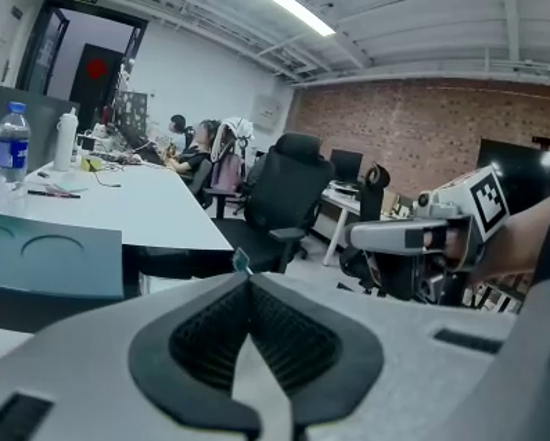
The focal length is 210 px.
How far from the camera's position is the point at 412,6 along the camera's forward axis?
1.263 meters

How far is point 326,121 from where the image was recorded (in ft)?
10.882

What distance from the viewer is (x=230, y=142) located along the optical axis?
1.620 m

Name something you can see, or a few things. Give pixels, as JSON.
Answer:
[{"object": "water bottle", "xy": [13, 154]}]

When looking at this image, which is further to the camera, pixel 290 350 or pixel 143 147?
pixel 143 147

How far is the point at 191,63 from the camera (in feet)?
9.127

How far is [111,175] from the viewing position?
67.7 cm

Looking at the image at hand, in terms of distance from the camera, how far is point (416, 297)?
0.722 ft

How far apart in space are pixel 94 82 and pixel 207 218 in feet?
12.532

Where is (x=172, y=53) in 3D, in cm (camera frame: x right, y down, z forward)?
(-171.7, -278.8, 254.5)

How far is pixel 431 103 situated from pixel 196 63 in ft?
12.207

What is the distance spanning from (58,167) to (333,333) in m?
0.904

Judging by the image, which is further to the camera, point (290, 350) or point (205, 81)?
point (205, 81)

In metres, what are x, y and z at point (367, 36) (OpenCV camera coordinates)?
(1.340, -2.337, 2.019)

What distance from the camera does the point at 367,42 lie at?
2142mm

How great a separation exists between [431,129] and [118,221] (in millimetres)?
3028

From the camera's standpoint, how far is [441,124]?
79.06 inches

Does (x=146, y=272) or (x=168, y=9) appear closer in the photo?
(x=146, y=272)
